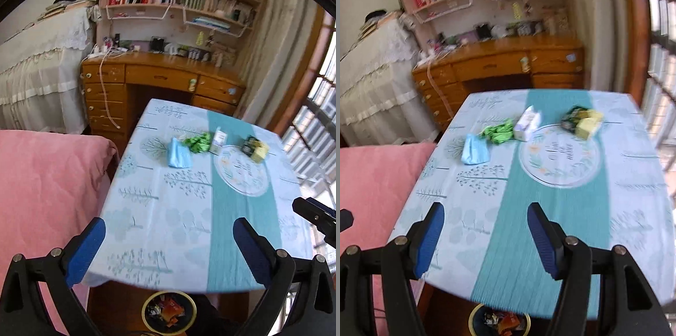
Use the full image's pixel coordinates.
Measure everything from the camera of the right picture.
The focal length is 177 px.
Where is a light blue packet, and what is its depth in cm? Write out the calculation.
Position in the image: (475, 150)
Edge pixels: (463, 149), (488, 149)
Size in the image = 488 - 463 = 25 px
Actual size ≈ 6.6 cm
Depth = focal length × actual size / size in the image = 177 × 6.6 / 25 = 46.7 cm
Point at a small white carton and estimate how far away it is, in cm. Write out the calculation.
Position in the image: (527, 126)
Edge pixels: (519, 118), (535, 131)
Size in the image = √((535 - 519)² + (131 - 118)²) = 21 px
Actual size ≈ 5.4 cm
Depth = focal length × actual size / size in the image = 177 × 5.4 / 21 = 45.5 cm
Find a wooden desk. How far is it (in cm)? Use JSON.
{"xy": [499, 67], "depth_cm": 97.3}
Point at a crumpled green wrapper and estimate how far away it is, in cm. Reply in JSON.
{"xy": [498, 133], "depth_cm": 44.3}
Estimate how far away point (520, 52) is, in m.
0.866
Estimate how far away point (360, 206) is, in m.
0.641
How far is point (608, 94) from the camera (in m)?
0.500
